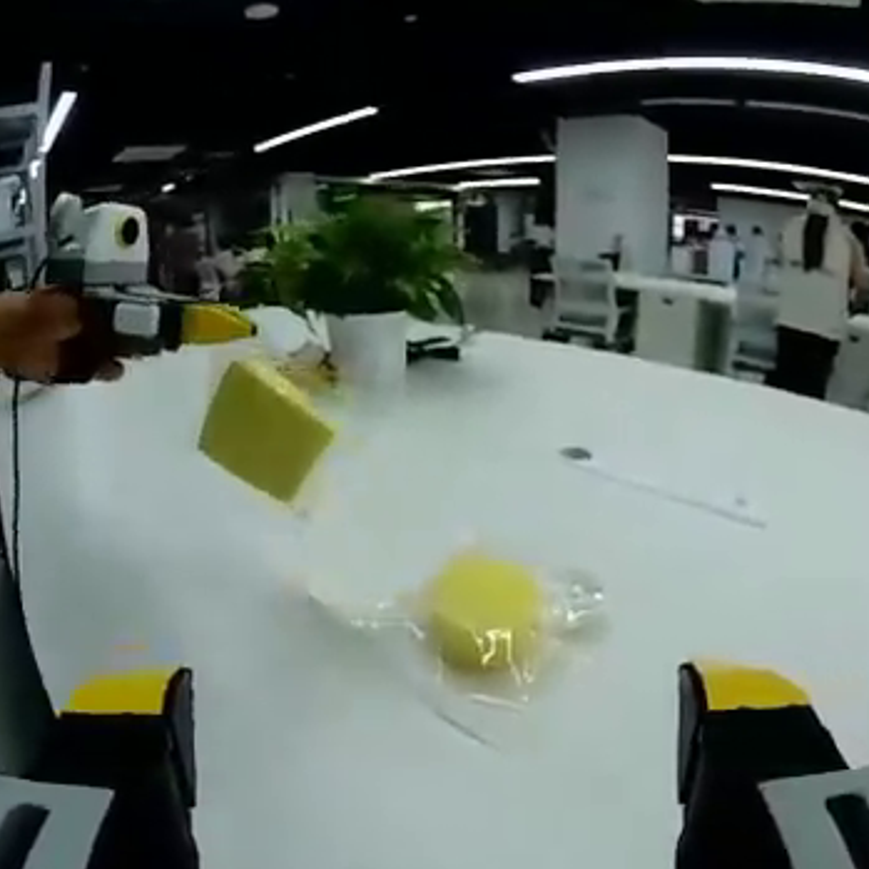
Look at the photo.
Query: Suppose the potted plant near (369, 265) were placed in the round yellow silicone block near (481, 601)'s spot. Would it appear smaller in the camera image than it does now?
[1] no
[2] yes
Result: [1]
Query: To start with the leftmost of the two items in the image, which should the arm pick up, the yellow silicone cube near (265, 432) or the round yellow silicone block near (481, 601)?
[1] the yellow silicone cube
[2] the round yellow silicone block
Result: [1]
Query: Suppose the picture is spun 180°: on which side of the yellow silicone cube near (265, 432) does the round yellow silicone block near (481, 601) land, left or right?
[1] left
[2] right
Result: [1]
